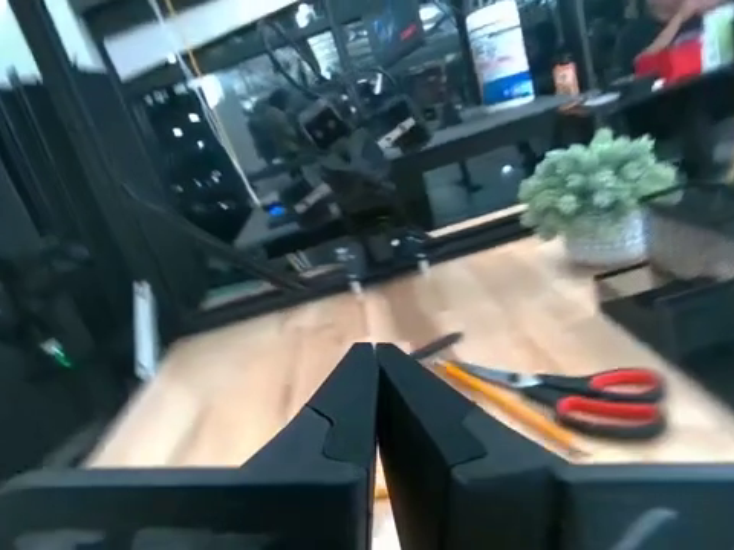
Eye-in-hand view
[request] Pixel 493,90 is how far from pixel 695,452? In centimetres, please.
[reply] About 95.1 cm apart.
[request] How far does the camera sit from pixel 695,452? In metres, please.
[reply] 0.307 m from the camera.
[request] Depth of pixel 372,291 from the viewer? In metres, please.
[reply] It's roughly 0.728 m from the lens.
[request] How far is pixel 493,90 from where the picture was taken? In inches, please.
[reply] It's roughly 43.5 in from the lens.
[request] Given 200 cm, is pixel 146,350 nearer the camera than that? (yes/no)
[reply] yes
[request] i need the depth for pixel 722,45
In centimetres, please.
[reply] 220.2 cm from the camera.
